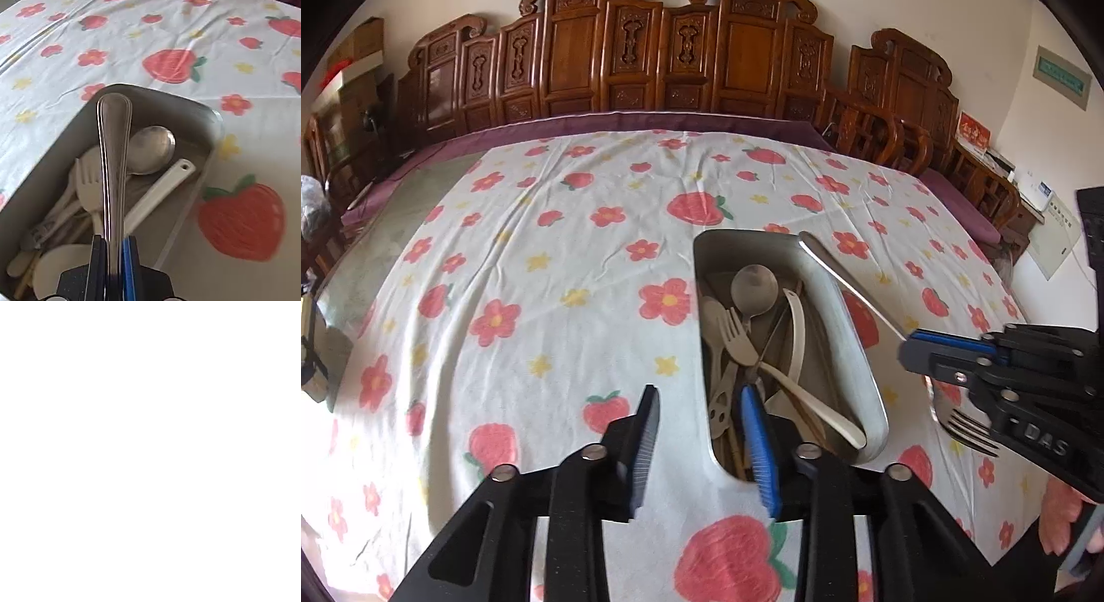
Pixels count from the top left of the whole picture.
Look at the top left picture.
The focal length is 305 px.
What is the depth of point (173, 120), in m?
0.276
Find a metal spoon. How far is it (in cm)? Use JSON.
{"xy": [153, 142], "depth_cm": 26.8}
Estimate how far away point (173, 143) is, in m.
0.262
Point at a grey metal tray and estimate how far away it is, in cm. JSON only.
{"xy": [37, 194], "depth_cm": 24.4}
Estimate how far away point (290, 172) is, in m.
0.255
